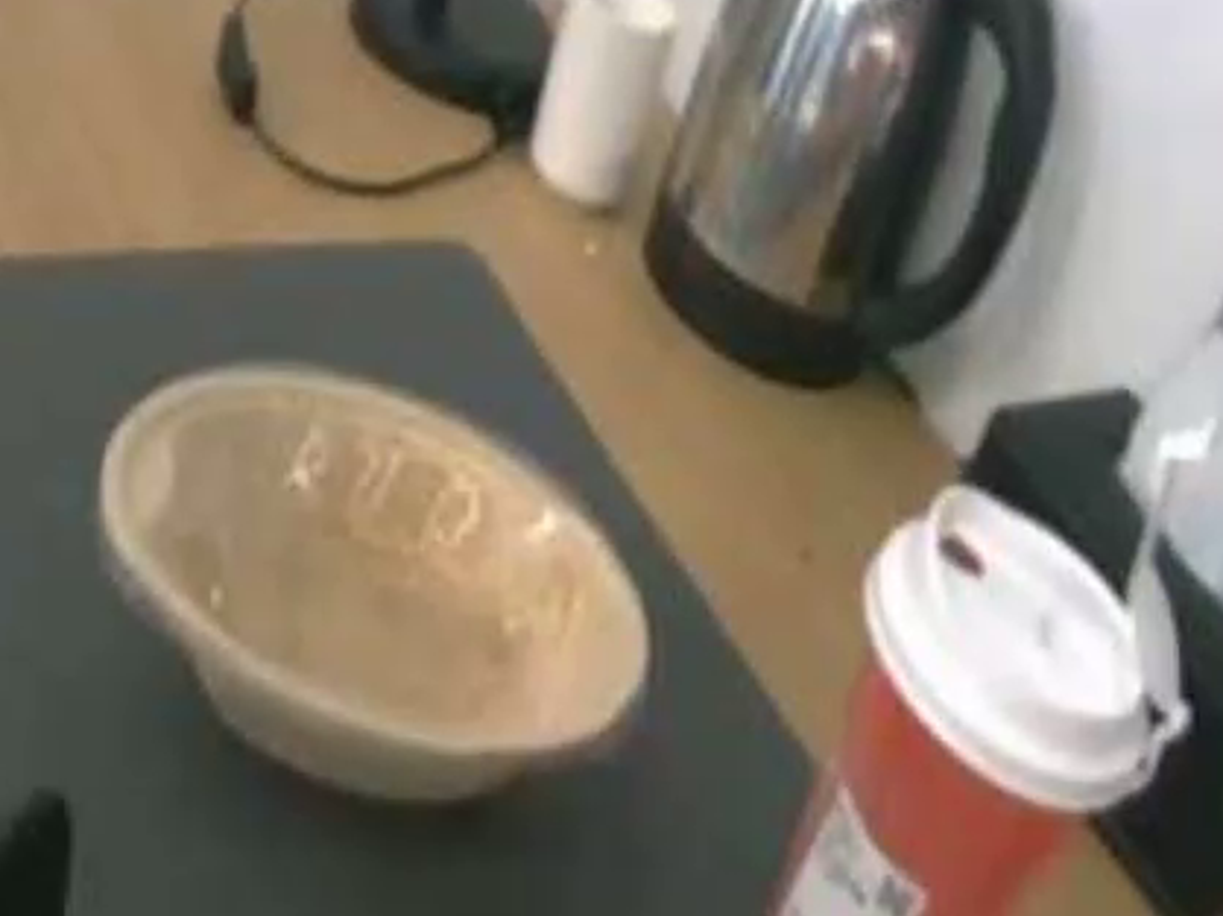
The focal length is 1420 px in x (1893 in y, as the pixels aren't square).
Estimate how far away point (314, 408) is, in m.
0.59
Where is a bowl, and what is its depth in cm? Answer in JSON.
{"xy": [390, 601], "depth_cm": 59.7}
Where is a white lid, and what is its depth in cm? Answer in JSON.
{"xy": [1005, 636], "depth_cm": 41.1}
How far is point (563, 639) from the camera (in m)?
0.58
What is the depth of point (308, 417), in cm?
59.0
